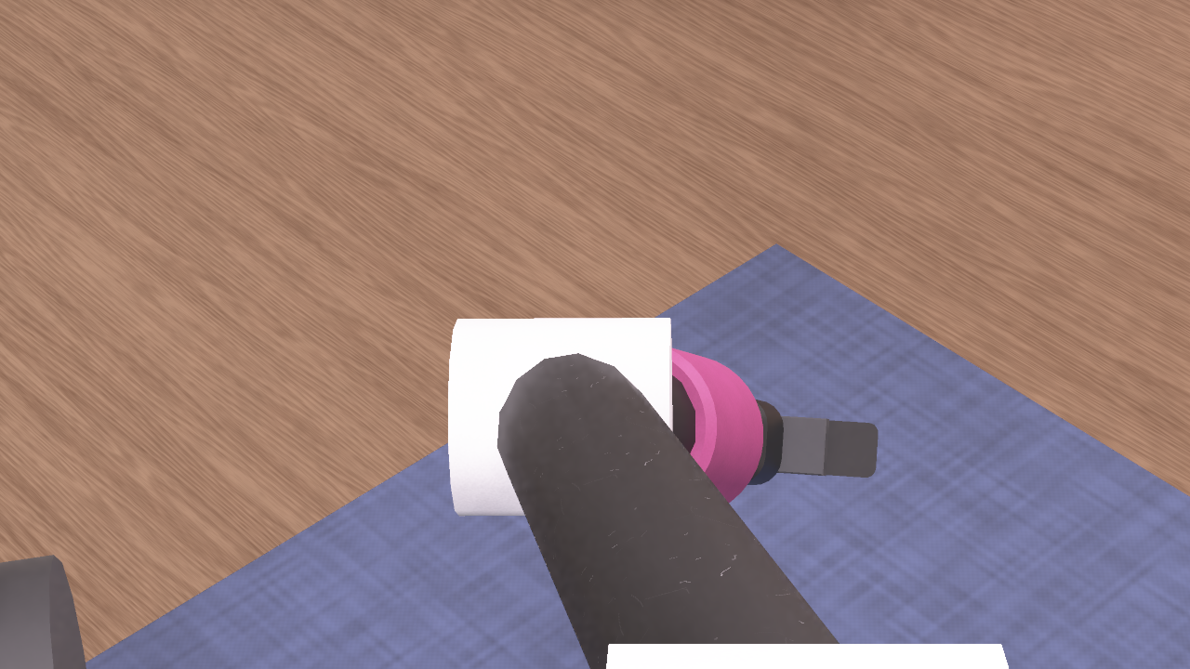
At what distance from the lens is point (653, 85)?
2.988 m

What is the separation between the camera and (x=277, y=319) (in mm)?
2667

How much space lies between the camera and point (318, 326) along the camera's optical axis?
104.51 inches

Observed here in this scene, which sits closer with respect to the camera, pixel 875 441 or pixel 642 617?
pixel 642 617

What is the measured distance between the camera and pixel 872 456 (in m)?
0.900

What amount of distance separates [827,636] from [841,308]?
74.7 centimetres

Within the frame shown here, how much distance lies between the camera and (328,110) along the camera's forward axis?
116.93 inches

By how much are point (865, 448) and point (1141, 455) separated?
1.618m

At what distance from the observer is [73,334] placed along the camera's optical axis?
265.9cm

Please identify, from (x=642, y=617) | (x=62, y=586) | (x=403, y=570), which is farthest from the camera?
(x=403, y=570)

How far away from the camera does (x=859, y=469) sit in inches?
35.48

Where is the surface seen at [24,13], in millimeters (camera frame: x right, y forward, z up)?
(-728, 3161, 410)

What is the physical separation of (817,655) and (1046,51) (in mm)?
2692

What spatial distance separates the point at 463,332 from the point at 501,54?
2342mm

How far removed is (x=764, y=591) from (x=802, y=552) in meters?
0.604

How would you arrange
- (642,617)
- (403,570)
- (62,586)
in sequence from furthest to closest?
1. (403,570)
2. (62,586)
3. (642,617)

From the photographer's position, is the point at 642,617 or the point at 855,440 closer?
the point at 642,617

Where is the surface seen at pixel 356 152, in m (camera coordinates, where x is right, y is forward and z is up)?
(-0.279, 2.900, 0.213)

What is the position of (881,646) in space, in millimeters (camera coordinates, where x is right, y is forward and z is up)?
(47, 406, -51)

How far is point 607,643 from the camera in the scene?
48.6cm

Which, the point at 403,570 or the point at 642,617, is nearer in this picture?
the point at 642,617

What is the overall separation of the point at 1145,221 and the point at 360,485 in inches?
36.77

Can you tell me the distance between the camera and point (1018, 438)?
1121mm
